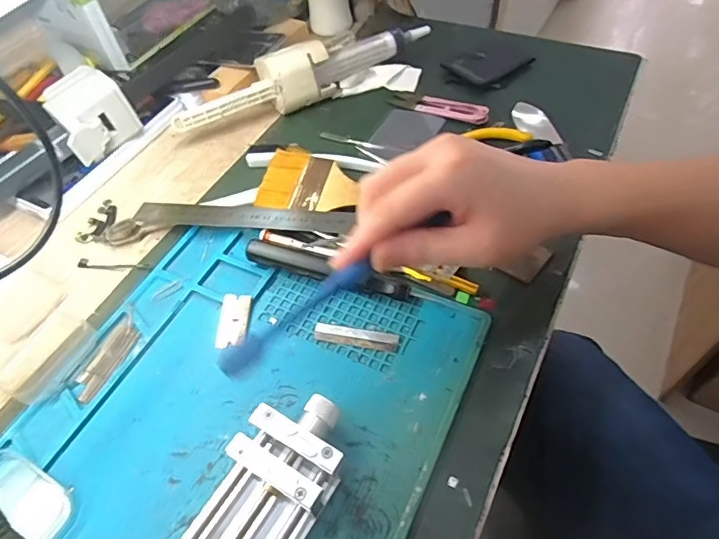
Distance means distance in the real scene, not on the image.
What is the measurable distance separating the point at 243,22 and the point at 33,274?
0.352m

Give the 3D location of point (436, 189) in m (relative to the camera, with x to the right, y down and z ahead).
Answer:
(0.040, -0.041, 0.259)

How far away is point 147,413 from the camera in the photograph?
0.318 meters

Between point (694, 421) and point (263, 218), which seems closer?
point (263, 218)

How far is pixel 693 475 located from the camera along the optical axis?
1.645ft

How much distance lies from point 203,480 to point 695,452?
0.504m

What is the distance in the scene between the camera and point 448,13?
1249mm

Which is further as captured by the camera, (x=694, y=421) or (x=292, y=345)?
(x=694, y=421)

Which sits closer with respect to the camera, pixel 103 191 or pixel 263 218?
pixel 263 218

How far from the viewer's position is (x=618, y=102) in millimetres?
511

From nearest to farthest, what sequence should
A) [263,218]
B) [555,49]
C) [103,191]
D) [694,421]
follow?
[263,218]
[103,191]
[555,49]
[694,421]

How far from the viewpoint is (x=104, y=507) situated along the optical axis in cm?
28.5

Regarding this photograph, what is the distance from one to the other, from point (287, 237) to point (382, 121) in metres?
0.173

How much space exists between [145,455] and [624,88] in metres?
0.543

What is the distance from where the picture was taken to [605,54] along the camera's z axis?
0.514 meters

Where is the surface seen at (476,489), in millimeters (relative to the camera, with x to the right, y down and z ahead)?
(65, 122, 278)

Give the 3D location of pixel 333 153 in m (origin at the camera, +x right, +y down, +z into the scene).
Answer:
(-0.023, -0.103, 0.443)

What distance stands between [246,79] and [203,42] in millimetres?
106

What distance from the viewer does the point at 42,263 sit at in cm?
40.3

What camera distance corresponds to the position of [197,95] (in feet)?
1.672

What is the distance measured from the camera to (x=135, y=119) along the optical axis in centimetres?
45.7

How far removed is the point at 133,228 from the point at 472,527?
332 mm

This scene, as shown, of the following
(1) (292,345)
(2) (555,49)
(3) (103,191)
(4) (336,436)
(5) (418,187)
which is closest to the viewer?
(5) (418,187)
